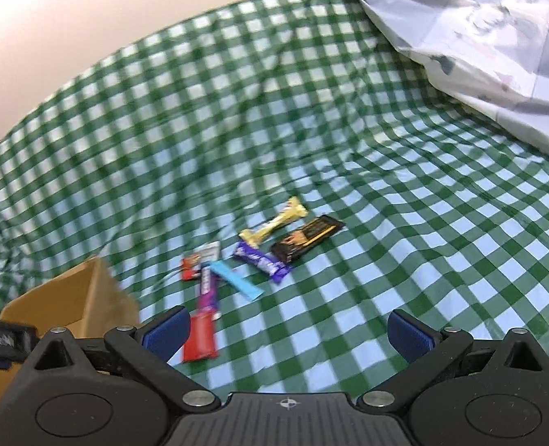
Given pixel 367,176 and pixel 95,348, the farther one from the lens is pixel 367,176.
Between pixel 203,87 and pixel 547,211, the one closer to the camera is pixel 547,211.
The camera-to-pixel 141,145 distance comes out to 61.3 cm.
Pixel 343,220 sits 49.0 cm from the camera.
